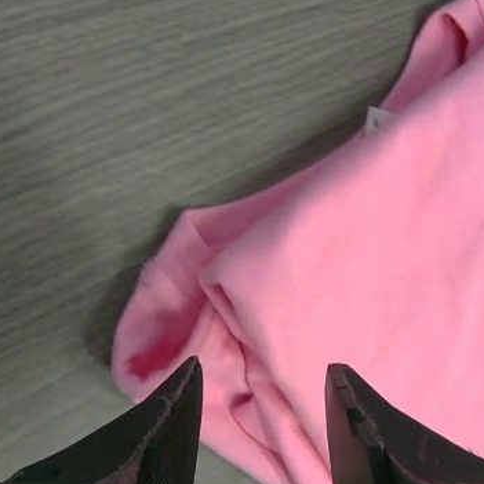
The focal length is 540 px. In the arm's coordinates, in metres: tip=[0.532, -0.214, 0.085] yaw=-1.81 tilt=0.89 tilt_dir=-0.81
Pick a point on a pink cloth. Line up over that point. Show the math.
Pink cloth: at (441, 259)
Going straight down, the gripper lands at: (187, 336)
Gap right in the image: about 0.106 m
Gap up in the image: about 0.024 m
Image right, in the arm's axes = (cos(yaw), sin(yaw)) = (cos(-1.81), sin(-1.81)) = (-0.237, -0.972)
Image up, in the arm's axes = (-sin(yaw), cos(yaw)) = (0.972, -0.237)
Move = gap right * image right + gap up * image up = 0.106 * (-0.237, -0.972) + 0.024 * (0.972, -0.237) = (-0.002, -0.109) m
Goal = tip + move = (0.532, -0.214) + (-0.002, -0.109) = (0.530, -0.323) m
Length of the move = sqrt((-0.002)^2 + (-0.109)^2) = 0.109 m
Lined up to begin with (within 0.02 m)? 0.109 >= 0.02, so no
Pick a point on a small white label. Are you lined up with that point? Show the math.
Small white label: at (378, 116)
Going straight down, the gripper lands at: (187, 336)
Gap right in the image: about 0.087 m
Gap up in the image: about 0.083 m
Image right, in the arm's axes = (cos(yaw), sin(yaw)) = (cos(-1.81), sin(-1.81)) = (-0.237, -0.972)
Image up, in the arm's axes = (-sin(yaw), cos(yaw)) = (0.972, -0.237)
Move = gap right * image right + gap up * image up = 0.087 * (-0.237, -0.972) + 0.083 * (0.972, -0.237) = (0.060, -0.104) m
Goal = tip + move = (0.532, -0.214) + (0.060, -0.104) = (0.592, -0.318) m
Length of the move = sqrt(0.060^2 + (-0.104)^2) = 0.120 m
Lined up (within 0.02 m)? 0.120 >= 0.02, so no
